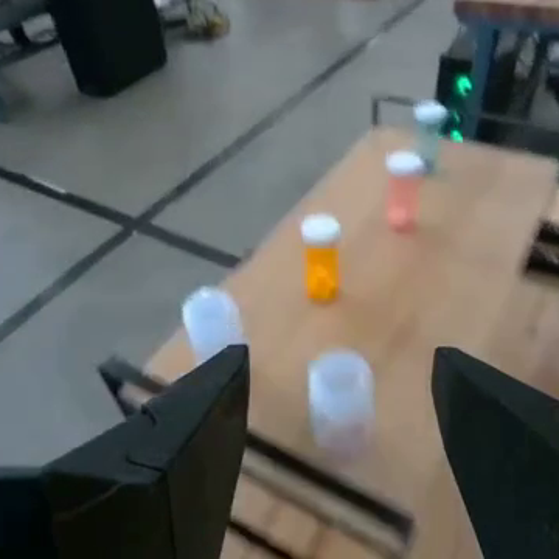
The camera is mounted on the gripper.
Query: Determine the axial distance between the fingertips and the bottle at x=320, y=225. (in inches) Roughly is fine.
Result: That'd be 9 inches.
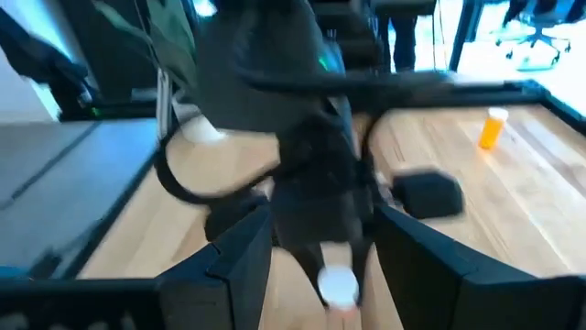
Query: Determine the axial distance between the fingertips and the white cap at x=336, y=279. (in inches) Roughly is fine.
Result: That'd be 3 inches.
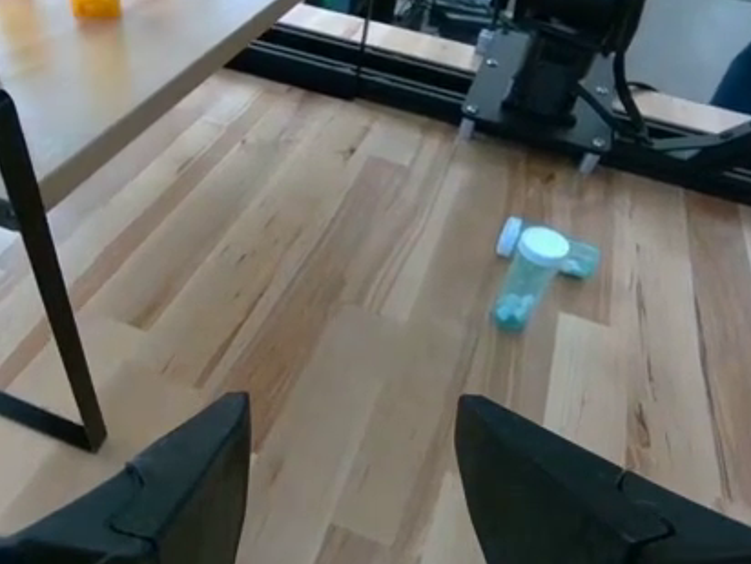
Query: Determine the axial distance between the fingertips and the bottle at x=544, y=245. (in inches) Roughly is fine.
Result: That'd be 9 inches.
